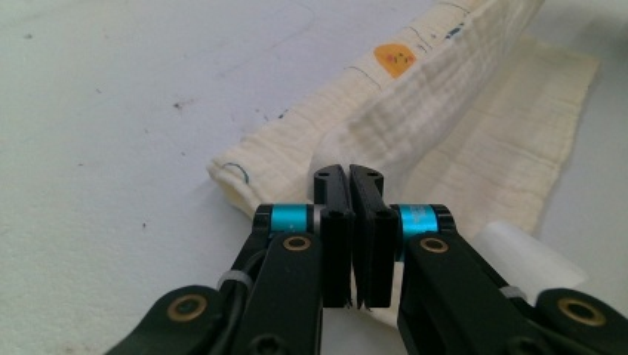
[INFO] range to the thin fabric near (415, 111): 17 cm
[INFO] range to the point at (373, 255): 8 cm
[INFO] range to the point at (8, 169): 17 cm
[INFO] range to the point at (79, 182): 17 cm
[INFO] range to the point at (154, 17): 28 cm
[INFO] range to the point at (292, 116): 20 cm
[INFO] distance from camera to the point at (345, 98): 21 cm
